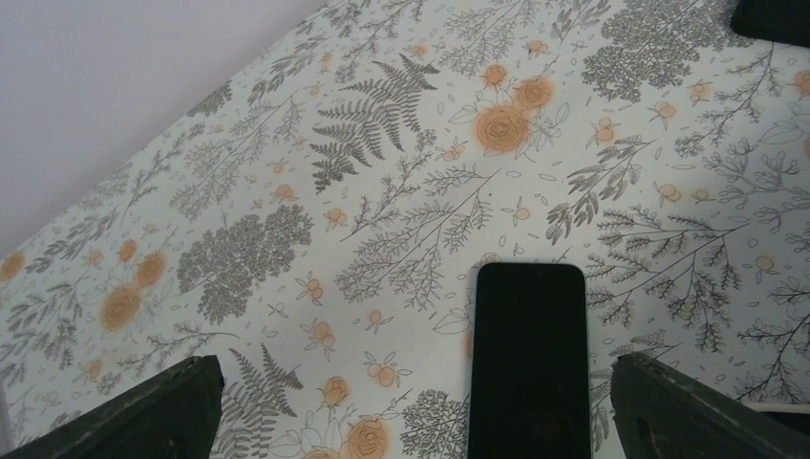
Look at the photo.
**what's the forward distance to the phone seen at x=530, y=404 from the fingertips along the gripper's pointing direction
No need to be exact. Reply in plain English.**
The approach depth from the fingertips to the phone seen at x=530, y=404 is about 11 cm.

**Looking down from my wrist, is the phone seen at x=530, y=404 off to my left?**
no

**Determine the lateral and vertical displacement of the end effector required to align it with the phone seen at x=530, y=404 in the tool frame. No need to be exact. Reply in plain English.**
The alignment correction needed for the phone seen at x=530, y=404 in the end effector's frame is 7 cm to the right and 13 cm down.

